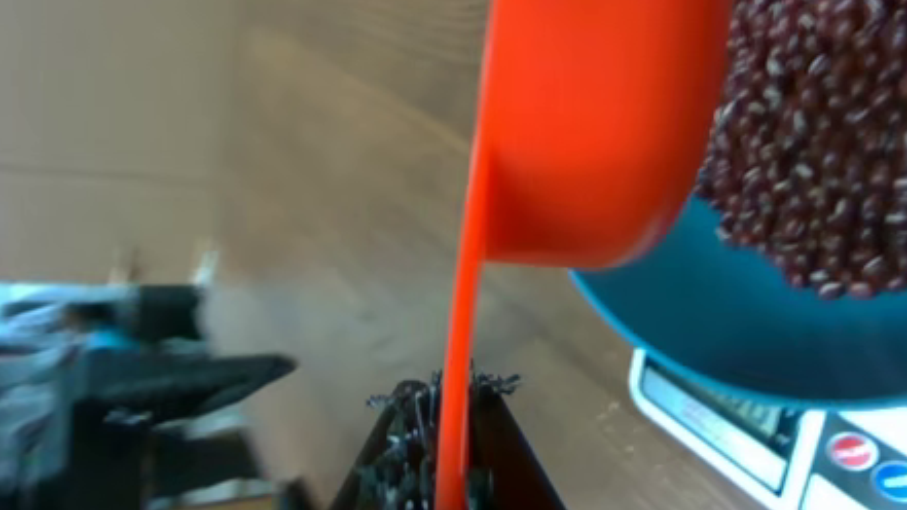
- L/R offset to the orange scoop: right by 0.8 in
